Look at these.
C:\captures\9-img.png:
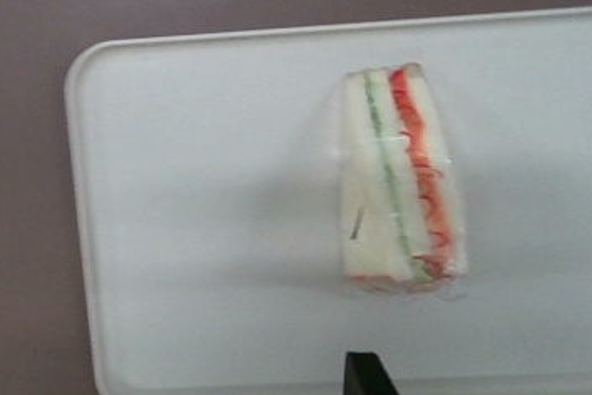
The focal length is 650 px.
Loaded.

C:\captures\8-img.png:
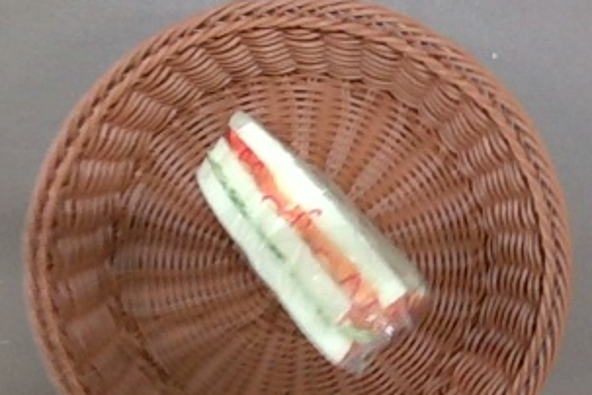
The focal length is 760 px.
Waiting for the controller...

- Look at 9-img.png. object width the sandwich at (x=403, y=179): 6.9 cm
